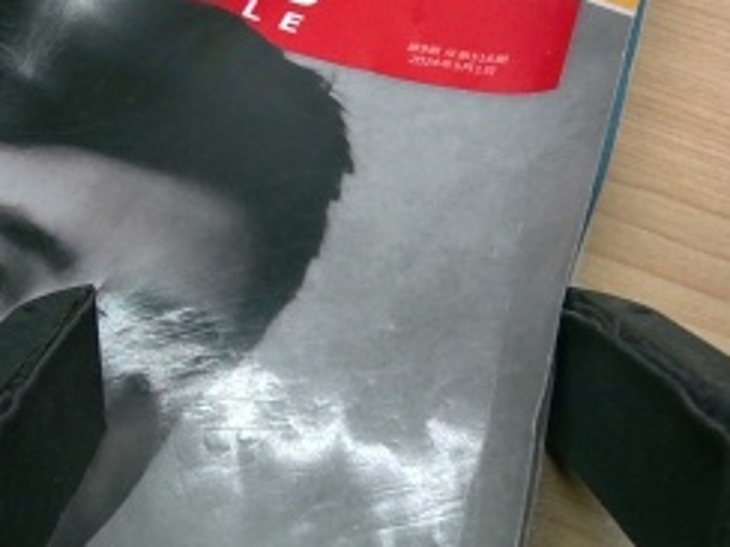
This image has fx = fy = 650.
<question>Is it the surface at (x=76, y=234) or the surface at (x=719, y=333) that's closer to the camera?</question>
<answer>the surface at (x=76, y=234)</answer>
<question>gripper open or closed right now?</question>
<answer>Open, jaws spread apart</answer>
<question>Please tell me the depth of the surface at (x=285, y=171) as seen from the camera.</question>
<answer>10 centimeters</answer>
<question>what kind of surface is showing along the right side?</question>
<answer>It's a light surface with a wood-grain look.</answer>
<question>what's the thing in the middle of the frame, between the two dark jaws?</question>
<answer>A magazine with a glossy cover</answer>
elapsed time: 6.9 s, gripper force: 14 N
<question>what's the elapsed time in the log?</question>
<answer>The elapsed time is 6.9 s.</answer>
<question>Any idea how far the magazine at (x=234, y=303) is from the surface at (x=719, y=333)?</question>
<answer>8 centimeters</answer>
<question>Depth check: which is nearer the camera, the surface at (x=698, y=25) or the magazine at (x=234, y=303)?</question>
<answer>the magazine at (x=234, y=303)</answer>
